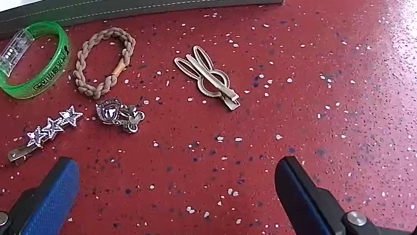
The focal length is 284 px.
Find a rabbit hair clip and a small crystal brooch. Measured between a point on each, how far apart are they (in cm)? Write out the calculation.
Rabbit hair clip: at (207, 77), depth ≈ 17.8 cm
Small crystal brooch: at (120, 115), depth ≈ 17.5 cm
Difference in the image plane ≈ 5.9 cm
Depth difference = 17.8 - 17.5 = 0.3 cm
Straight-line distance = sqrt(difference in the image plane^2 + depth difference^2) = sqrt(5.9^2 + 0.3^2) = 5.9 cm
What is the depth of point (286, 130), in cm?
15.1
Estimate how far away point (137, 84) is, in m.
0.19
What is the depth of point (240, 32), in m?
0.20
